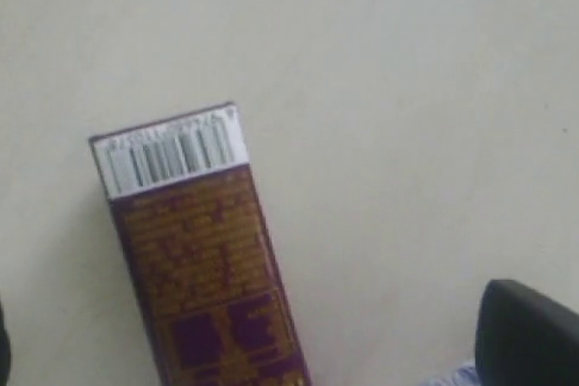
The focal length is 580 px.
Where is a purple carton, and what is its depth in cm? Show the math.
Pixel: (176, 174)
Endpoints: (148, 335), (284, 298)
Size in the image = sqrt((284 - 148)^2 + (335 - 298)^2) = 141 px
Real size: about 3.0 cm
Distance = focal length * real size / size in the image = 580 * 3.0 / 141 = 12.3 cm
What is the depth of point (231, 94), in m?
0.170
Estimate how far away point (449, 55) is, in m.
0.171
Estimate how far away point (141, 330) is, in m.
0.173
